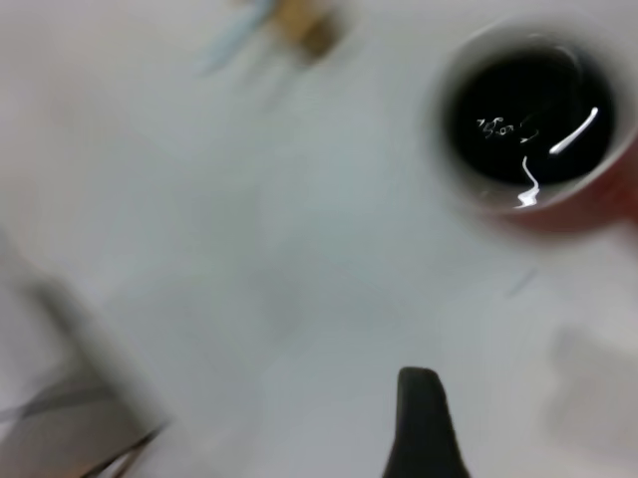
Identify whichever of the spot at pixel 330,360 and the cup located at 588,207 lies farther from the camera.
The spot at pixel 330,360
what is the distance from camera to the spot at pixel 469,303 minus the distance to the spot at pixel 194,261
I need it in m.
-0.073 m
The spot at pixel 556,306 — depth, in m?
0.312 m
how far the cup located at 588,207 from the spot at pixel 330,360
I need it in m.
0.163 m
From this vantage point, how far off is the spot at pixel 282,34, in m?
0.396 m
